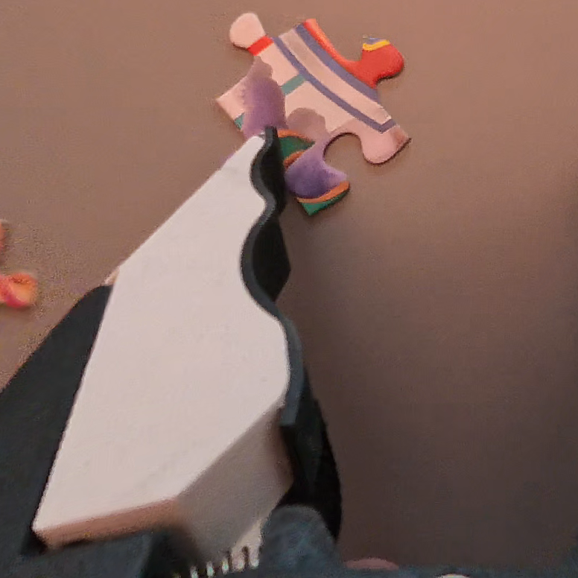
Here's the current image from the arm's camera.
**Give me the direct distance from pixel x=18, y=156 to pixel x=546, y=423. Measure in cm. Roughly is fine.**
About 15 centimeters.

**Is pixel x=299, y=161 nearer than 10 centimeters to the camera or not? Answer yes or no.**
No.

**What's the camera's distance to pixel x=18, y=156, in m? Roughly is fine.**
About 0.17 meters.

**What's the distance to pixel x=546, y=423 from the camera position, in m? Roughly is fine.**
About 0.15 meters.

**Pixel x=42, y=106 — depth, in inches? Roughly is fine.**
About 7 inches.

